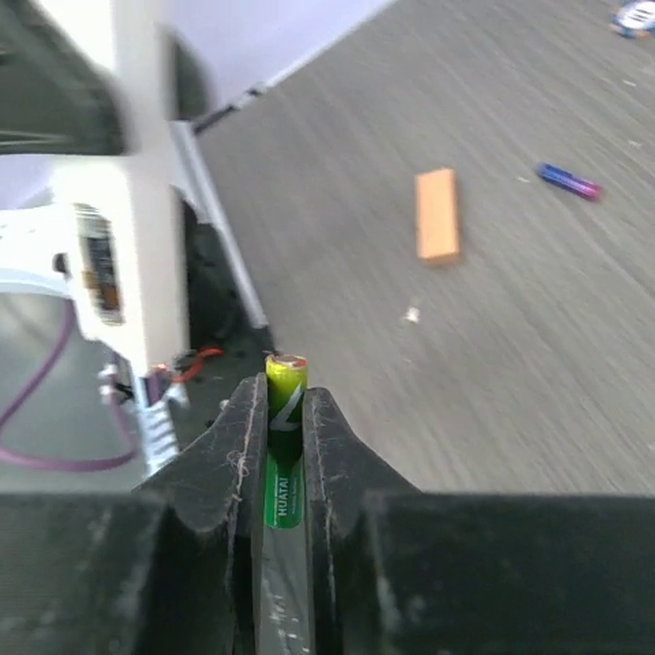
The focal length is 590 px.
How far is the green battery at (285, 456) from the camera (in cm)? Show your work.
Actual span ≈ 3.9 cm
Opposite edges: (285, 356), (285, 527)
Apparent span = 527 − 356 = 171 px
Distance from the camera = focal length × actual span / apparent span = 590 × 3.9 / 171 = 13.5 cm
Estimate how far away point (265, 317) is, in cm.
47.2
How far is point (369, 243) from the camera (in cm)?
45.8
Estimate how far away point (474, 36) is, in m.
0.51
